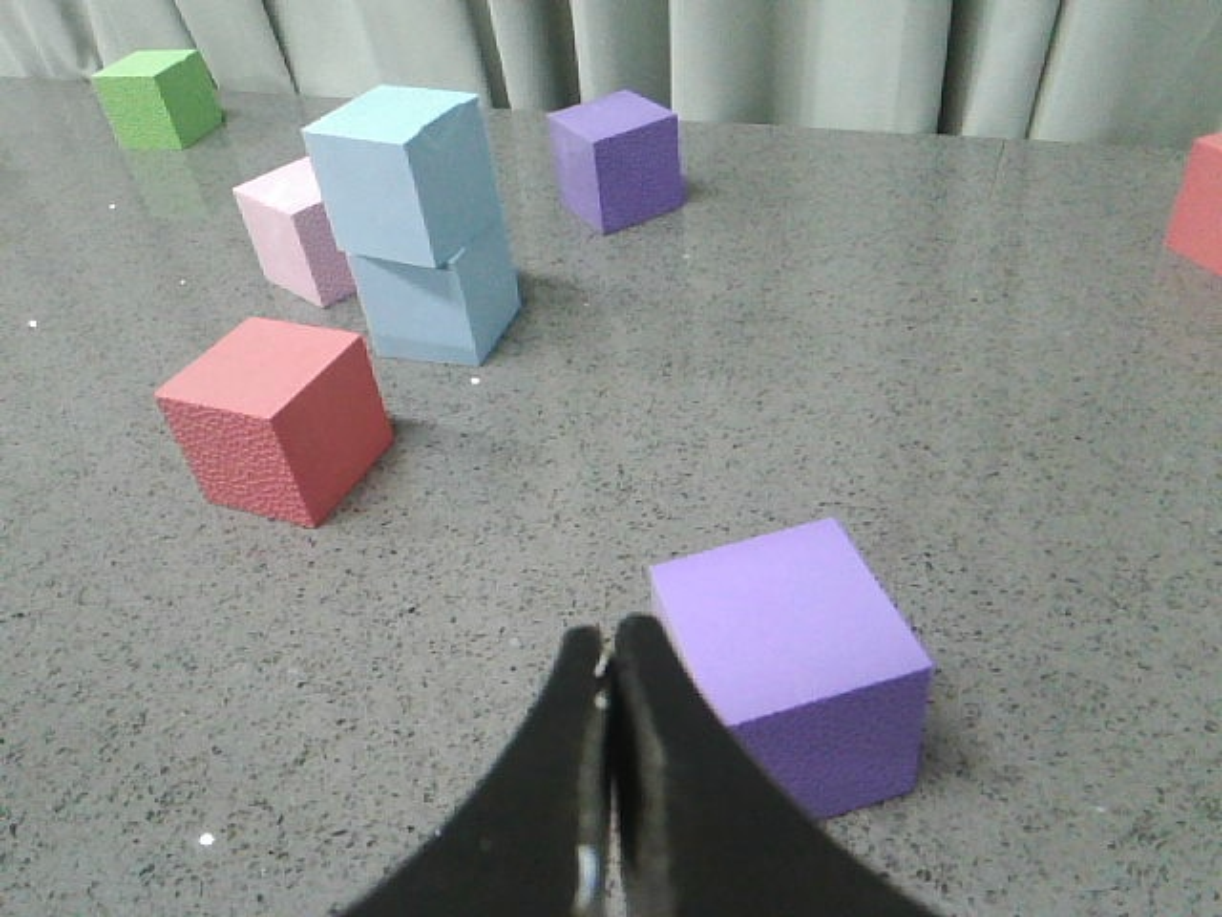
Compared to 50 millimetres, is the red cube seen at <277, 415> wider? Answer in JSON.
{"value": true}

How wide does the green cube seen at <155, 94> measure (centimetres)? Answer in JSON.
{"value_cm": 8.8}

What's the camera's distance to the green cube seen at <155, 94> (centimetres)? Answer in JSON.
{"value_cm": 74.1}

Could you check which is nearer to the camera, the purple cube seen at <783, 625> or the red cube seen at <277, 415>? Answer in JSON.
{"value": "purple cube"}

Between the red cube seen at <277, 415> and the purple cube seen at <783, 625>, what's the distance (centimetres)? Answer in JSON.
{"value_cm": 21.6}

